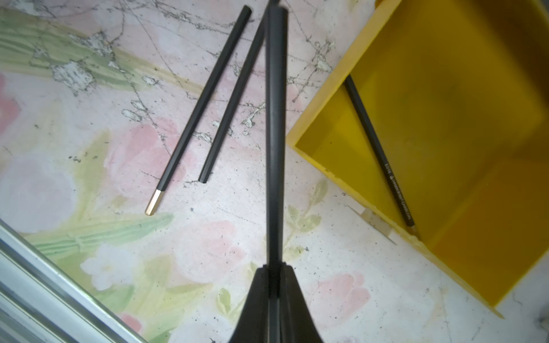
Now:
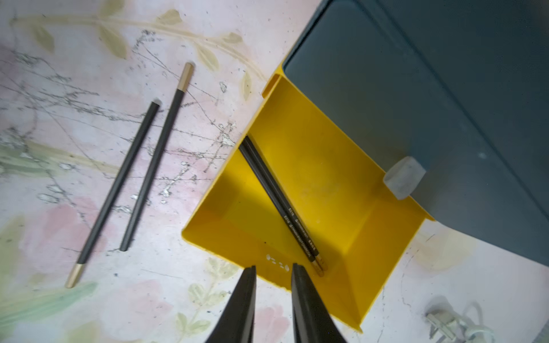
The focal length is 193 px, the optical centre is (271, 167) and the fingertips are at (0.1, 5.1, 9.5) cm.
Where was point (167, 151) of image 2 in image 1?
[254, 71]
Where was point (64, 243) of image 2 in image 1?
[145, 167]
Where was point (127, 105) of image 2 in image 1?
[215, 11]
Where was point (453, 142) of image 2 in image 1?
out of view
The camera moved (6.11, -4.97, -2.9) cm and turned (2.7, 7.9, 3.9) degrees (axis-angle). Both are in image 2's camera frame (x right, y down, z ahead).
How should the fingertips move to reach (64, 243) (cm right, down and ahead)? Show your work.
In image 1: (145, 167)
Lens distortion: small, but non-square pixels can throw off triangulation
Depth by eye ≈ 17.7 cm
Right of the camera ≈ -19.1 cm
Down from the camera ≈ 6.5 cm
Offset = (right, down, depth) − fingertips = (-19.1, 6.5, 17.7) − (0.1, 5.1, 9.5) = (-19.2, 1.4, 8.2) cm
Between the fingers? no
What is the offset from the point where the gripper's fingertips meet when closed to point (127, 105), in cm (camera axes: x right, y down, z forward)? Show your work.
In image 1: (215, 11)
Lens distortion: small
Without the rotation = (215, 11) rotated by (-2.7, -7.9, -3.9) degrees = (177, 23)
Disparity in y = 23 − 105 = -82 px
Pixels from centre = 23 − 167 = -144 px
Depth = (focal length × move down − pixels from centre × move ahead) ÷ disparity = (193 × (-4.97) − (-144) × (-2.9)) ÷ (-82) = (-959.21 − 417.6) ÷ (-82) = -1376.81 ÷ (-82) = 16.8 cm
Right of the camera ≈ -12.7 cm
Down from the camera ≈ -5.1 cm
Offset = (right, down, depth) − fingertips = (-12.7, -5.1, 16.8) − (0.1, 5.1, 9.5) = (-12.8, -10.2, 7.3) cm
Between the fingers? no
